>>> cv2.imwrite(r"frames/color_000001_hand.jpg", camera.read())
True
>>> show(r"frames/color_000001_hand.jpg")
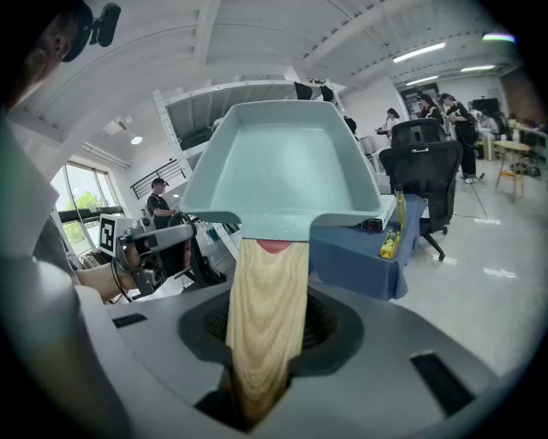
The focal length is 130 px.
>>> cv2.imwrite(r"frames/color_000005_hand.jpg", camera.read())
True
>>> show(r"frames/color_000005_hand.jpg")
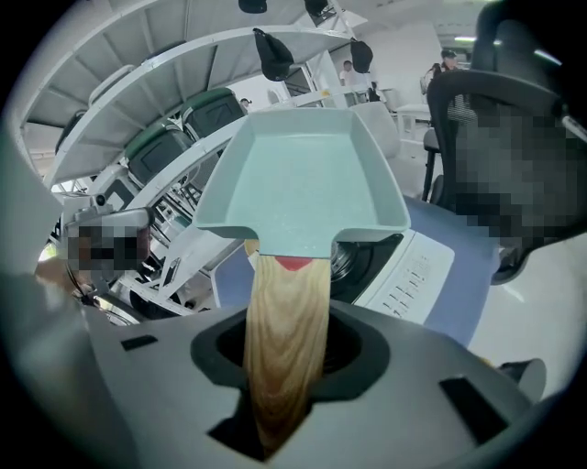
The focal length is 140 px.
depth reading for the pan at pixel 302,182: 0.152 meters
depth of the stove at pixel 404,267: 0.175 meters
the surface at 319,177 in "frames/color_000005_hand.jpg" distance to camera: 0.155 meters
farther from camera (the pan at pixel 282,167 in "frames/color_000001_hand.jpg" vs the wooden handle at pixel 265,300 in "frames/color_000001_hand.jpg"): the pan
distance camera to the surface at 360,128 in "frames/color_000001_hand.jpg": 3.603 meters
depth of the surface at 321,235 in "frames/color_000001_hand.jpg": 0.729 meters
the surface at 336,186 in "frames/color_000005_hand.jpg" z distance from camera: 0.150 meters
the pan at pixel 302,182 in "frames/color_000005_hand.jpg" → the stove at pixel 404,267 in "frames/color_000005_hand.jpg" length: 0.193 meters
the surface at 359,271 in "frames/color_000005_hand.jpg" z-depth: 0.204 meters
